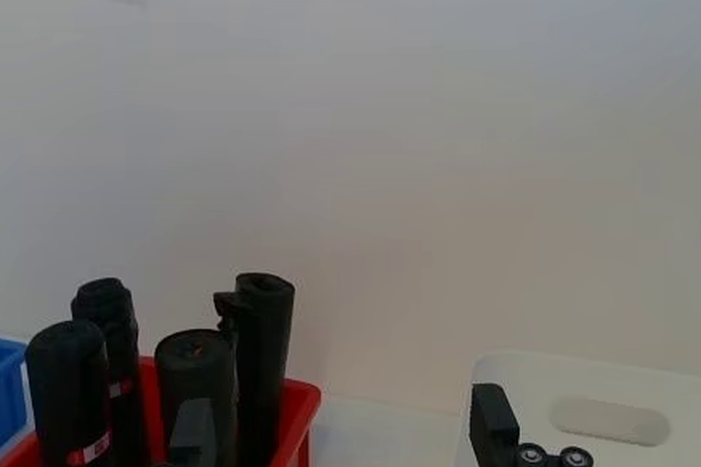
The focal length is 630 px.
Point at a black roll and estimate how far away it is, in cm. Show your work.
Location: (64, 357)
Edge pixels: (39, 449), (109, 443)
Span in pixels = sqrt((109 - 39)**2 + (449 - 443)**2) = 70 px
Physical span ~ 4.0 cm
Distance from the camera = focal length * physical span / span in pixels = 630 * 4.0 / 70 = 36.0 cm
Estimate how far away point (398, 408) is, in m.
0.589
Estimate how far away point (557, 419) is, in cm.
45.1
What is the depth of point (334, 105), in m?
0.514
